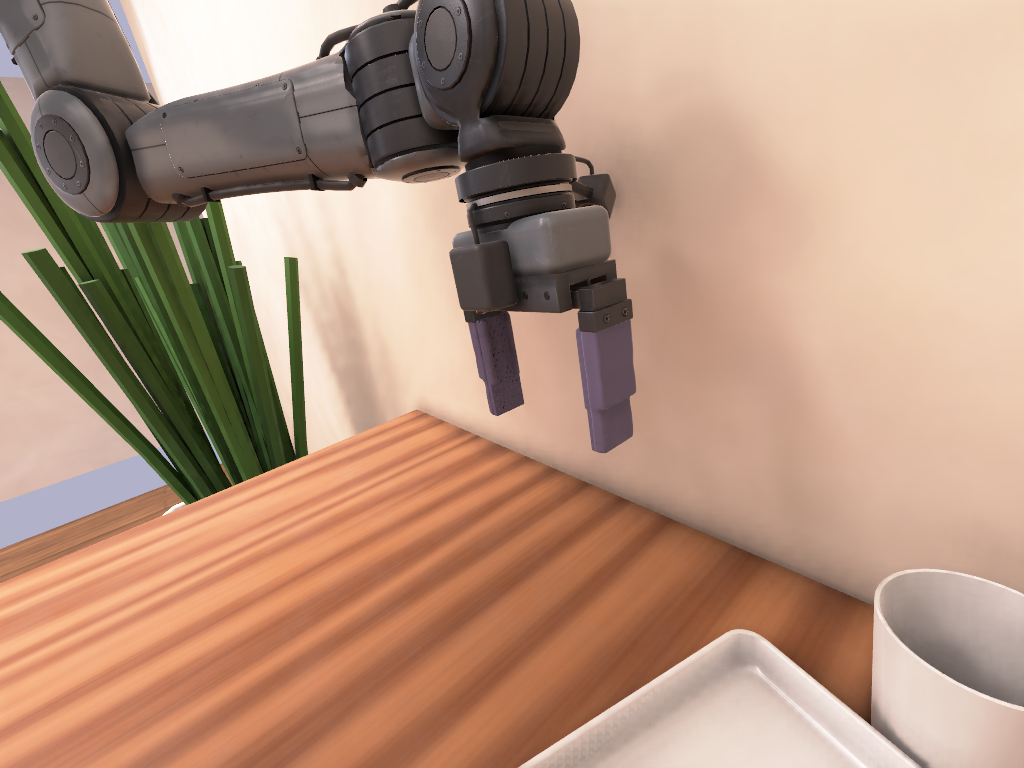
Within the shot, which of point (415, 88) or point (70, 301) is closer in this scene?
point (415, 88)

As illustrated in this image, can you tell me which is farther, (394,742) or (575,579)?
(575,579)

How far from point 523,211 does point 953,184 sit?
201mm

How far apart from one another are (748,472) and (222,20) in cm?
130.0

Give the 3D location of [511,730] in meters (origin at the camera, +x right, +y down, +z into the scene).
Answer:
(0.000, 0.208, 0.258)

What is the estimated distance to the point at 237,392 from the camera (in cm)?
100.7

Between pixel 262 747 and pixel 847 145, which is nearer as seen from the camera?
pixel 847 145

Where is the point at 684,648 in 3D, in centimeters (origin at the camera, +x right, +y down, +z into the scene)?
(11.5, 17.6, 28.6)

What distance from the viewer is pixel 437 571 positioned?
395 mm

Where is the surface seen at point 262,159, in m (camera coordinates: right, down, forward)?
(-0.176, -0.159, 0.304)

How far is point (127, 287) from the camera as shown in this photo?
2.531 ft

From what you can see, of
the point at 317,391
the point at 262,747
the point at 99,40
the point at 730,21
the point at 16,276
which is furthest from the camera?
the point at 16,276

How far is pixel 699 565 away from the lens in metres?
0.349

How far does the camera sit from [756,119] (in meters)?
0.250

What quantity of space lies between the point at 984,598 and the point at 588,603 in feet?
0.724

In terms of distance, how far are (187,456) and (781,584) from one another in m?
0.923

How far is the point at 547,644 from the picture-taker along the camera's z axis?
30.7 centimetres

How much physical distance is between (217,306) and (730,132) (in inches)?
38.99

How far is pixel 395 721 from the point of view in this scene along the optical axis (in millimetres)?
275

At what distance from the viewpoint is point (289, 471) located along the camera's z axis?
25.74 inches

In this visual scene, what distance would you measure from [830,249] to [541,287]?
0.168 meters

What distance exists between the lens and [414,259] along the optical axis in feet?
2.044

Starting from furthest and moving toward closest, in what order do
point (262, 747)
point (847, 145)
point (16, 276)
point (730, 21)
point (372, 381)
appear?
point (16, 276) > point (372, 381) > point (262, 747) > point (730, 21) > point (847, 145)
